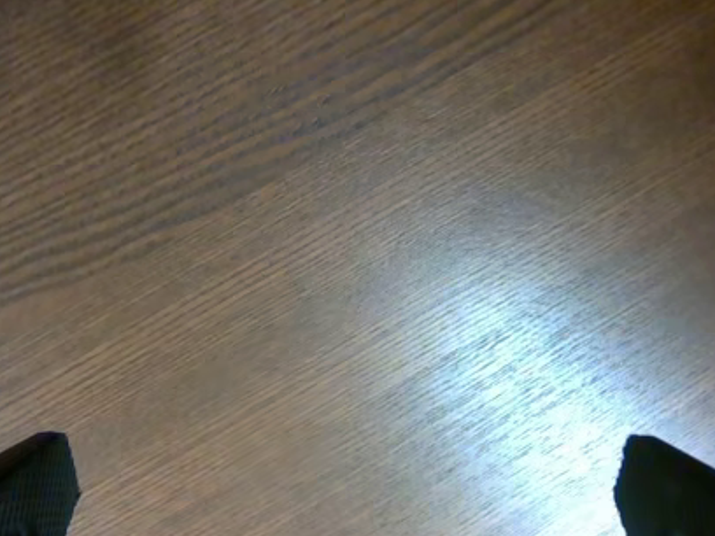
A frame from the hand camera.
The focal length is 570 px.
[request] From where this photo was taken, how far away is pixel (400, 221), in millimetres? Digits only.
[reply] 222
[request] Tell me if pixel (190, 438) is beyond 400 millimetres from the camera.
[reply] No.
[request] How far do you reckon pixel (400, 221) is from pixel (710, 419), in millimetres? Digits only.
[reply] 197
